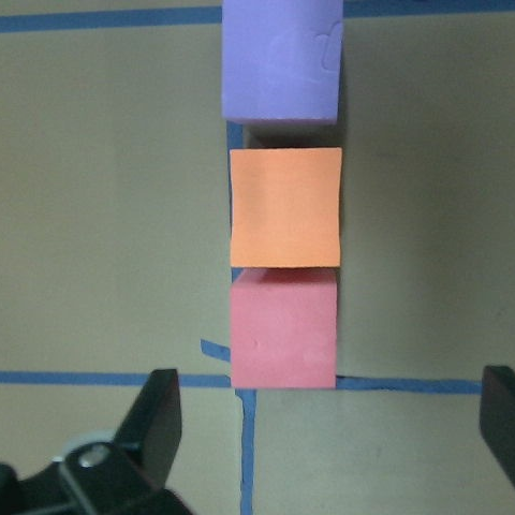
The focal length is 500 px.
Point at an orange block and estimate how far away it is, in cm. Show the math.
Position in the image: (287, 188)
Edge pixels: (286, 149), (286, 266)
Size in pixels = 266 - 149 = 117 px
Physical size ≈ 6.1 cm
Distance = focal length * physical size / size in pixels = 500 * 6.1 / 117 = 26.1 cm
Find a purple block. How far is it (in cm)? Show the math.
Position in the image: (281, 43)
Edge pixels: (222, 61), (339, 61)
Size in pixels = 339 - 222 = 117 px
Physical size ≈ 5.7 cm
Distance = focal length * physical size / size in pixels = 500 * 5.7 / 117 = 24.4 cm
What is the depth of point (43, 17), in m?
0.304
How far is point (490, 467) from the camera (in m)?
0.346
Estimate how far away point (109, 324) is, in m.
0.341
